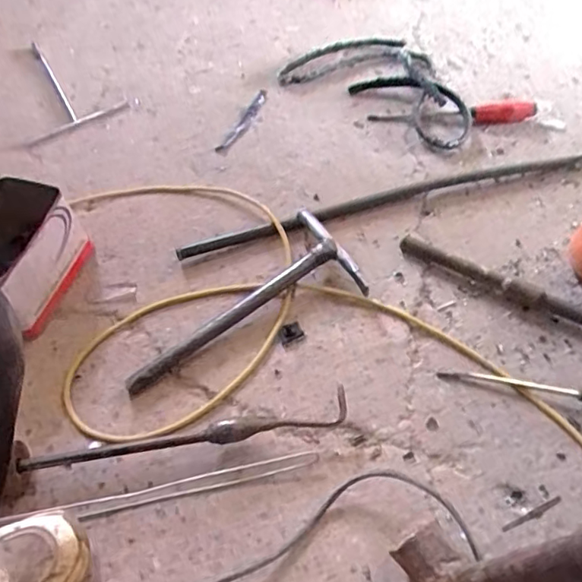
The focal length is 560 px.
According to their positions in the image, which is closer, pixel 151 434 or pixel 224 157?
pixel 151 434

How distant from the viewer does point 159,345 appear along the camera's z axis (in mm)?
706

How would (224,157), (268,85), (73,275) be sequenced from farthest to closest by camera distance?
(268,85) → (224,157) → (73,275)

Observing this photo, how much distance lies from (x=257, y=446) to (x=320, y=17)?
0.880 meters

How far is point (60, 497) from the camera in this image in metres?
0.600

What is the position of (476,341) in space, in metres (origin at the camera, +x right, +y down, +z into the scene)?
(0.227, 0.062, 0.683)

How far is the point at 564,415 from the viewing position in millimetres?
621

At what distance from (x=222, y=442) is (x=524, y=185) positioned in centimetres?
57.7

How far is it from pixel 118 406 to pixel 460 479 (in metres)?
0.393

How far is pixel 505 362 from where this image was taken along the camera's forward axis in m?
0.665

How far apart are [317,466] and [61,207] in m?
0.445

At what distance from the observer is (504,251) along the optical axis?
76.6cm

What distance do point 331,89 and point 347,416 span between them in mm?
611

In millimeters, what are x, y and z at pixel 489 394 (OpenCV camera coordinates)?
(228, 119, 639)

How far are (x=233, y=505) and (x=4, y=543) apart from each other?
0.712 feet

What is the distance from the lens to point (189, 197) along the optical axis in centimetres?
83.6

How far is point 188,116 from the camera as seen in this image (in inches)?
37.39

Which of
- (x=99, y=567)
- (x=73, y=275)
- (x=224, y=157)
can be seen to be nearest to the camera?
(x=99, y=567)

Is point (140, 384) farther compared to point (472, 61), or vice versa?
point (472, 61)

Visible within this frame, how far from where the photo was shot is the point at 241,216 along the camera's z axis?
809 mm

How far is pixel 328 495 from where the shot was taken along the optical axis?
57.6 cm

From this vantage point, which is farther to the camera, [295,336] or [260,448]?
[295,336]

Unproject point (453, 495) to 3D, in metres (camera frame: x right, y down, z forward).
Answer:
(0.169, 0.212, 0.578)
